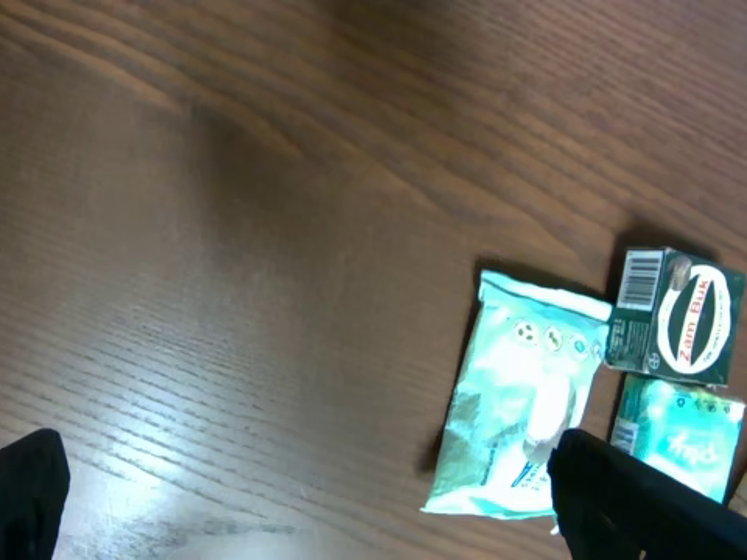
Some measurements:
Input: Coming at the barcode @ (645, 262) from the side nearest the gripper: is that from the right or left in the image?
Output: left
Input: If you push the barcode sideways from its right side, as seen from the camera, does it move away from the gripper or toward the gripper?
Output: toward the gripper
